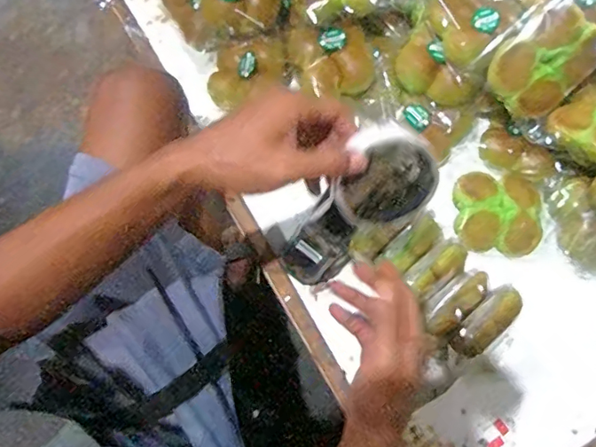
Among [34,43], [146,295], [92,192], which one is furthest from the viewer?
[34,43]

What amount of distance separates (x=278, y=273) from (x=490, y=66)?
0.378m

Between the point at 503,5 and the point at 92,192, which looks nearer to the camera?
the point at 92,192

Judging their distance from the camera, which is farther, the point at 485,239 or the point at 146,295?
the point at 485,239

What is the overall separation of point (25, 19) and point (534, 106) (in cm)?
97.0

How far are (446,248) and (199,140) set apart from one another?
0.355 meters

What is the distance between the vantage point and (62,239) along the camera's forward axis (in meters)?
0.376

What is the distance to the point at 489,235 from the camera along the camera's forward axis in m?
0.687

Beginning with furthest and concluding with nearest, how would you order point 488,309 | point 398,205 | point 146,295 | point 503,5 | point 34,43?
point 34,43, point 503,5, point 488,309, point 146,295, point 398,205

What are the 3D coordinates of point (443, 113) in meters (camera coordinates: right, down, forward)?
(0.196, -0.147, 0.692)

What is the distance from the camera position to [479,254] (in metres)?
0.714

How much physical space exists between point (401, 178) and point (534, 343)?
1.393ft

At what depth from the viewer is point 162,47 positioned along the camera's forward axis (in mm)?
753

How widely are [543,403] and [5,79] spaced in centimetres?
109.1

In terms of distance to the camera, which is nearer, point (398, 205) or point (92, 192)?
point (92, 192)

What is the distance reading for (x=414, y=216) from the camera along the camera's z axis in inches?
24.06

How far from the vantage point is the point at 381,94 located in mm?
706

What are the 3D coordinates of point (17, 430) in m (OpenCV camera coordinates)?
(-0.211, 0.156, 0.386)

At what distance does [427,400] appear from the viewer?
67.3 cm

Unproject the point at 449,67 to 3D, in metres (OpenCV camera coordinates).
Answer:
(0.196, -0.202, 0.666)

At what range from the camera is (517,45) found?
625 mm

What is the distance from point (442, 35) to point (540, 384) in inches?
18.67

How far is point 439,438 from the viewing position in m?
0.665
